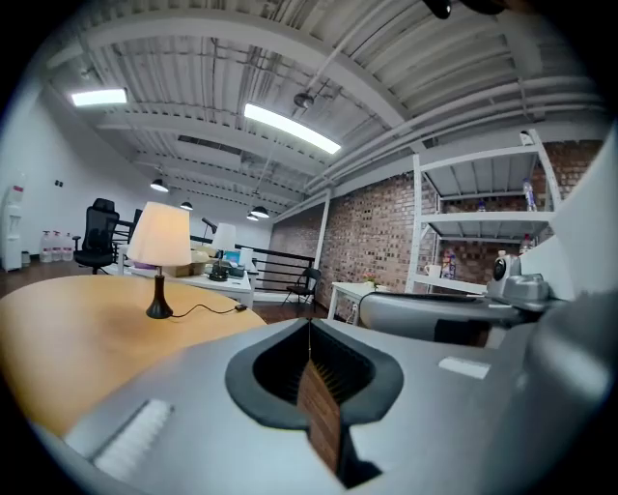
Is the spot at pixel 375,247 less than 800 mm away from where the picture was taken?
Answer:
No.
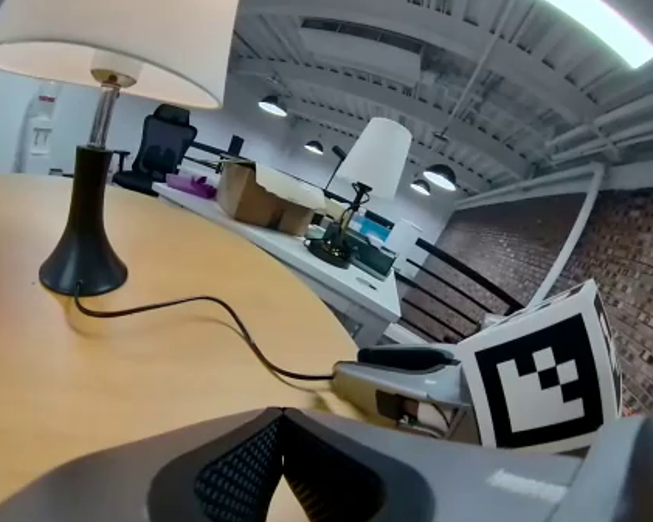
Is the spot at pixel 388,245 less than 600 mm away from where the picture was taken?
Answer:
No.
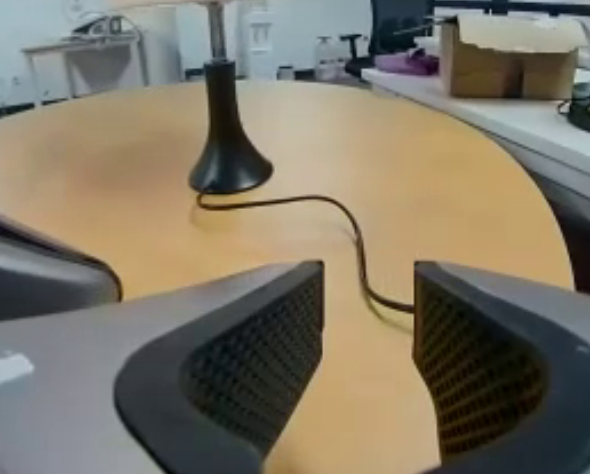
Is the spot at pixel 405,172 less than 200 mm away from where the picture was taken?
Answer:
No.
